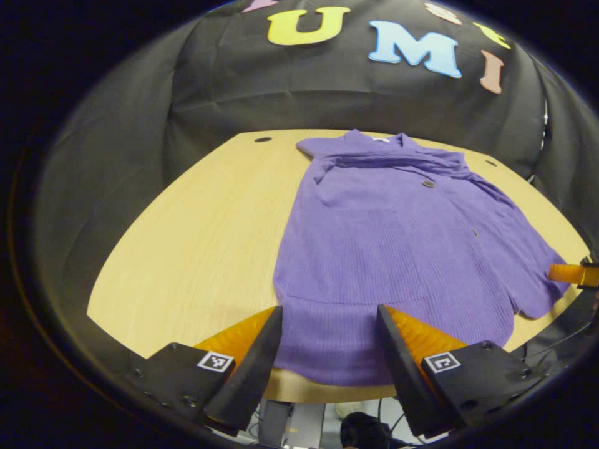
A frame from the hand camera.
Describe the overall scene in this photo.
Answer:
A purple knitted garment with buttons lies spread out on a light wooden table, with gripper fingers reaching in from the bottom of the view. Behind the table hangs a dark fabric backdrop decorated with colorful letters. The picture has a round, wide-angle look with dark corners.
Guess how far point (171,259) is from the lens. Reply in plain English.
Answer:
In this image, the depth of point (171,259) is roughly 22.5 centimetres.
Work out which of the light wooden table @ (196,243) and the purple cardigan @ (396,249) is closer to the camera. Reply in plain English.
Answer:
Between the light wooden table @ (196,243) and the purple cardigan @ (396,249), the lens is nearest to the purple cardigan.
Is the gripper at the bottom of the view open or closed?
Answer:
The gripper is open, with a gap between its two fingers.
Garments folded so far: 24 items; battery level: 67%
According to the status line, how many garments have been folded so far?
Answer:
24 items
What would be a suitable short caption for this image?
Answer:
Robot gripper over a purple knit garment
